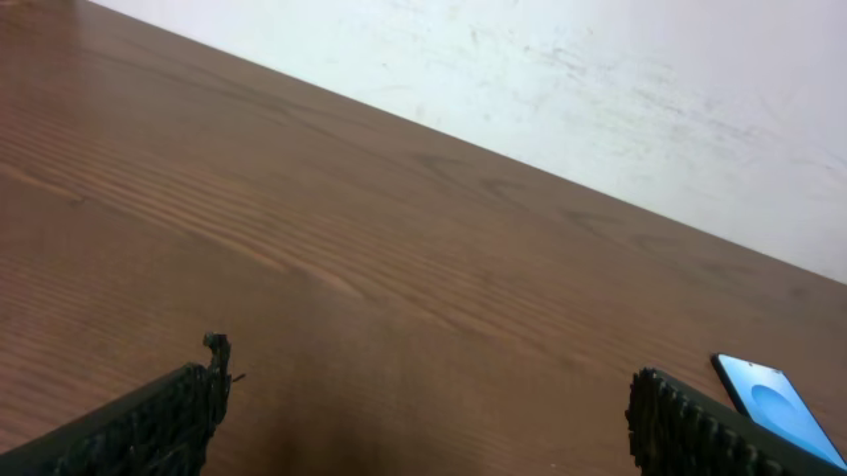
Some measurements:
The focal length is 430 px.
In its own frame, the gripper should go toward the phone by 28.8 cm to the right and 20.9 cm down.
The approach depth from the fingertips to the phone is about 19.4 cm.
